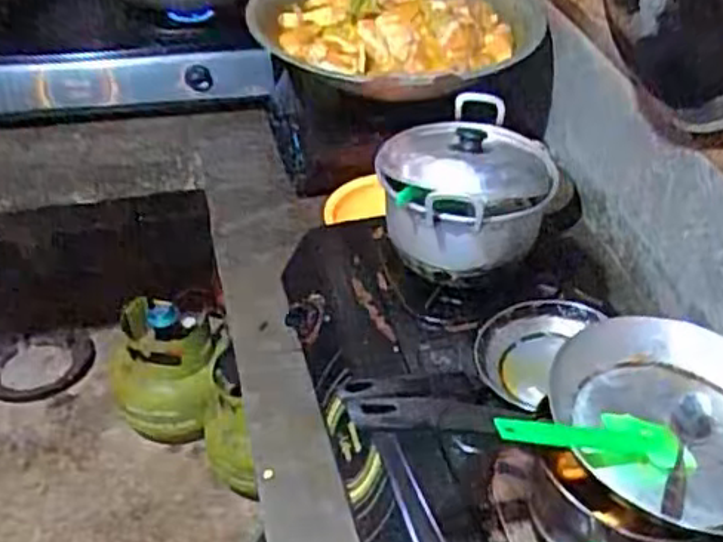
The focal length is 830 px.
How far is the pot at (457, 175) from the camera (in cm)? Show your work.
Edge pixels: (392, 244), (547, 147)
Real span ~ 21.1 cm
Span in the image = sqrt((547 - 392)**2 + (244 - 147)**2) = 183 px
Distance = focal length * real span / span in the image = 830 * 21.1 / 183 = 95.7 cm
